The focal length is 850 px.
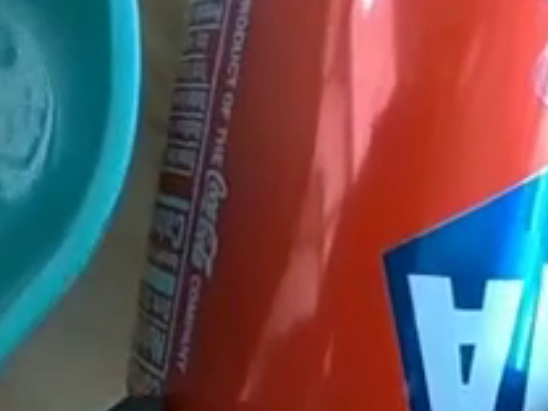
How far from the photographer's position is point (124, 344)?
0.503ft

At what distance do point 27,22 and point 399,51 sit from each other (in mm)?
68

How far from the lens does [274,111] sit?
9.4cm

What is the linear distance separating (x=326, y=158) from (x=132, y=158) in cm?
6.7

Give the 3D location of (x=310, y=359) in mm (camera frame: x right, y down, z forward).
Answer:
(4, 17, 92)

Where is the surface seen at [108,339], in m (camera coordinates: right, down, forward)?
(-0.030, 0.024, 0.153)

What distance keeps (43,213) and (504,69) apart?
0.259 ft

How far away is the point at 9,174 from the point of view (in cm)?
14.1

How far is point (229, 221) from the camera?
9.7cm

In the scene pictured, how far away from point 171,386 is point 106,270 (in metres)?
0.06

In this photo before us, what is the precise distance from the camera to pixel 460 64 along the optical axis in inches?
3.50

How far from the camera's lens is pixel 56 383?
0.500 feet

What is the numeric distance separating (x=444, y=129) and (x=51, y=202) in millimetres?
71

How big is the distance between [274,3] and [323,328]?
3.6 centimetres

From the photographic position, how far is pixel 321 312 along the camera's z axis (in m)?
0.09

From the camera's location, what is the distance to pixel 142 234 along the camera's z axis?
152 millimetres

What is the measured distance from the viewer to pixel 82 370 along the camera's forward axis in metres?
0.15

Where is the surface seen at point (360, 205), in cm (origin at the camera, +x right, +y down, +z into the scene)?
(0.9, 0.0, 9.1)
